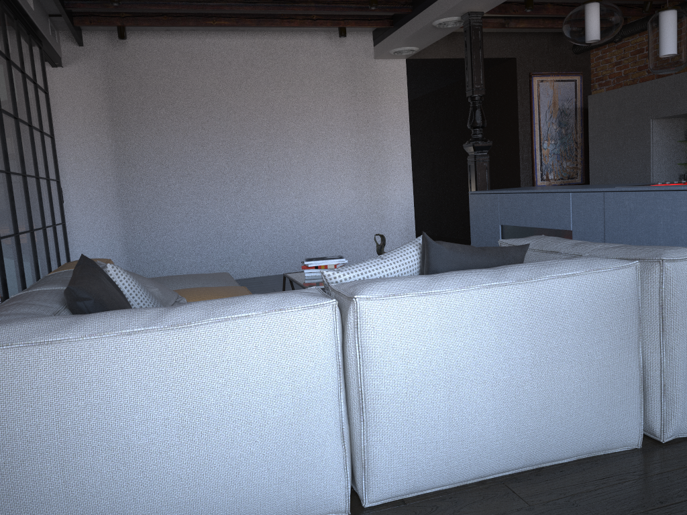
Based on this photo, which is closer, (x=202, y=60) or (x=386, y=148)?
(x=202, y=60)

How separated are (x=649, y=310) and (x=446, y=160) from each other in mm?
7848

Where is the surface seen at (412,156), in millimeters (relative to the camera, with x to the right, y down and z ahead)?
(1275, -1925, 10923)

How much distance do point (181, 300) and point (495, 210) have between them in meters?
2.76

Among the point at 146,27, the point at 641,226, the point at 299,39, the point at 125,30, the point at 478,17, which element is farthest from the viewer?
the point at 299,39

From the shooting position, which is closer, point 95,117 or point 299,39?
point 95,117

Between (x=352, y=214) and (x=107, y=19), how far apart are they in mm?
3255

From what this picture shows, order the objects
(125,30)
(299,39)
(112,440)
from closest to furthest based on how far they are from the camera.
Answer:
1. (112,440)
2. (125,30)
3. (299,39)

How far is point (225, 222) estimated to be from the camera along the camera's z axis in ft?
21.9

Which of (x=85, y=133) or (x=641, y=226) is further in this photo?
(x=85, y=133)

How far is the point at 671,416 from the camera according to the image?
6.72 feet

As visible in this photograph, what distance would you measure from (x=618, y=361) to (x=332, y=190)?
17.3 feet

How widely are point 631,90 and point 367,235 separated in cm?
326

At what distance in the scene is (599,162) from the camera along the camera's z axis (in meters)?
6.86

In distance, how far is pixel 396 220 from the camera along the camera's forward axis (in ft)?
23.9

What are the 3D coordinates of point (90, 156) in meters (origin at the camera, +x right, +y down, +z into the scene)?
(-2.65, -1.10, 6.22)

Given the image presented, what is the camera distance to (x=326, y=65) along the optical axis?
6.83 meters

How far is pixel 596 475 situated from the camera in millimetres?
1884

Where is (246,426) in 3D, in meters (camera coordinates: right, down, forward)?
(-0.26, 0.45, 1.60)

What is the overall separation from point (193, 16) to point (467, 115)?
4.51m

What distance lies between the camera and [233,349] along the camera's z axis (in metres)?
1.60

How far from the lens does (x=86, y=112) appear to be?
20.3 feet

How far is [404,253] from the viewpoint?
7.04 feet
